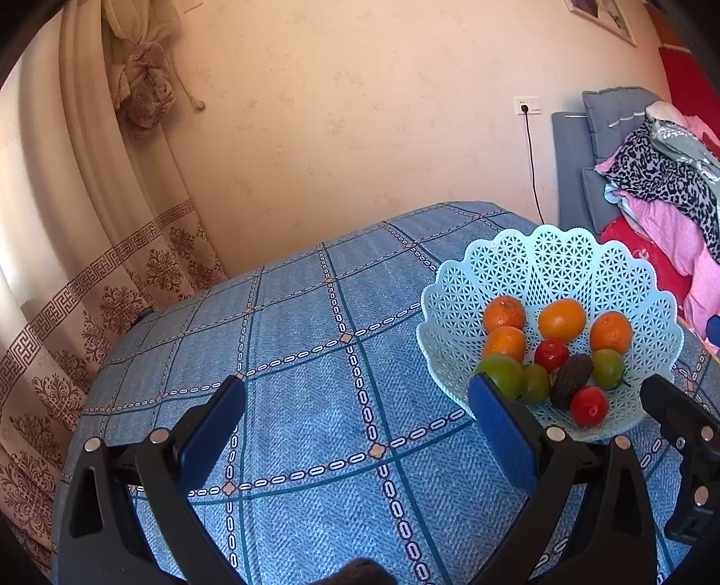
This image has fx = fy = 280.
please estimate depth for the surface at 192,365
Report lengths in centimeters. 30.6 centimeters.
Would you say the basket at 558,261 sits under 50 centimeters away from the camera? Yes.
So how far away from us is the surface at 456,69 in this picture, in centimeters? 80.1 centimeters.
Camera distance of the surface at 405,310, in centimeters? 28.7 centimeters.
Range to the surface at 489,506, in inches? 4.7 inches.
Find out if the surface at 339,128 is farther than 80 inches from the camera No.
